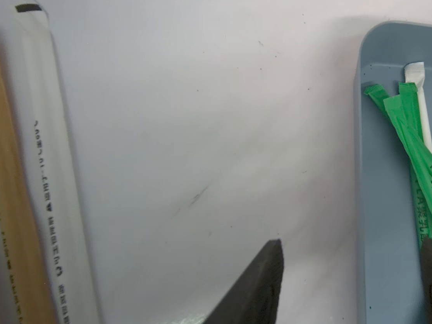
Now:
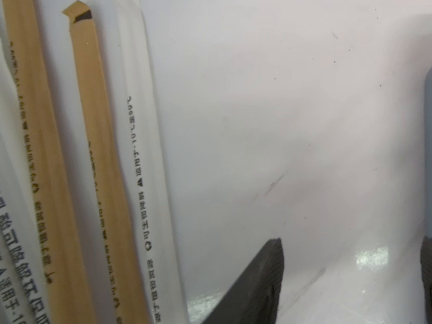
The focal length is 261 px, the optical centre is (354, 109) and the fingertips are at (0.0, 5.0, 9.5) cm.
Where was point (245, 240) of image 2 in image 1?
[168, 256]
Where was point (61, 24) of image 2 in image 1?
out of view
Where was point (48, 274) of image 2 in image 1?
out of view
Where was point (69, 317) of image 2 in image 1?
out of view
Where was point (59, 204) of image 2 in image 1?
out of view
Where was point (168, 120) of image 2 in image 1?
[81, 142]
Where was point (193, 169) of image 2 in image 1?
[109, 189]
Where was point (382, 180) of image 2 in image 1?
[312, 181]
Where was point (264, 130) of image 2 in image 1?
[185, 143]
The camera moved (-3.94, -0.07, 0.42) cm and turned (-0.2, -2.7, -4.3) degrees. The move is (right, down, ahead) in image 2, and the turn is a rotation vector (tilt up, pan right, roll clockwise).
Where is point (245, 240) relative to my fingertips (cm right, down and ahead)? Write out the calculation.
Match in image 1: (168, 256)
Lens distortion: small
With the camera's turn undone = (168, 256) rotated by (0.2, 2.7, 4.3) degrees = (176, 237)
Parallax in x = 176 - 245 = -69 px
Pixels from centre = 176 - 354 = -178 px
Depth = (focal length × move right - pixels from centre × move ahead) / parallax = (261 × (-3.94) - (-178) × 0.42) / (-69) = (-1028.34 - (-74.76)) / (-69) = -953.58 / (-69) = 13.8 cm
Right of the camera ≈ -5.8 cm
Down from the camera ≈ 6.5 cm
From the fingertips = (right, down, depth) - fingertips = (-5.8, 6.5, 13.8) - (0.0, 5.0, 9.5) = (-5.8, 1.5, 4.3) cm
Between the fingers? no
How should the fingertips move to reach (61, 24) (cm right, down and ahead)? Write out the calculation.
Match in image 1: out of view, so can't triangulate
Depth by eye ≈ 14.2 cm
Right of the camera ≈ -16.0 cm
Down from the camera ≈ -4.3 cm
From the fingertips = (right, down, depth) - fingertips = (-16.0, -4.3, 14.2) - (0.0, 5.0, 9.5) = (-16.0, -9.3, 4.7) cm
Between the fingers? no
